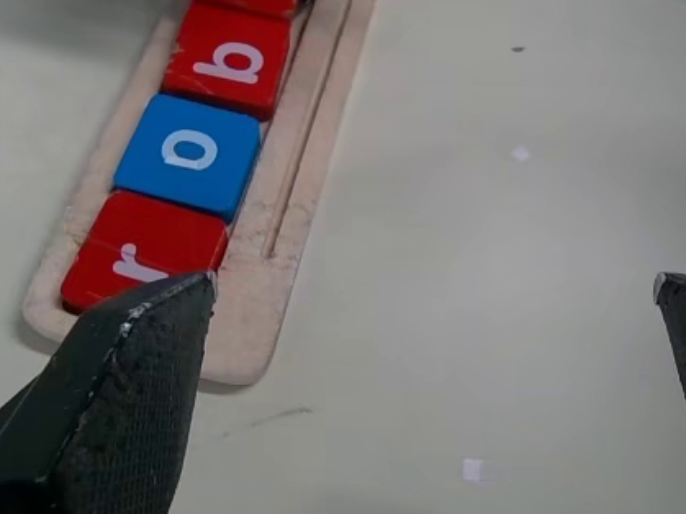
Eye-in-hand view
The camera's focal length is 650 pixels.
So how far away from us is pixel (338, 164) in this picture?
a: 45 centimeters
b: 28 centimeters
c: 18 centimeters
c
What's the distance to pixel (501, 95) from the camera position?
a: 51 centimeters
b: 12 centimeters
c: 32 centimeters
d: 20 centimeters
d
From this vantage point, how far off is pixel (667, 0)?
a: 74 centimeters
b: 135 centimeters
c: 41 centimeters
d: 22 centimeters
d
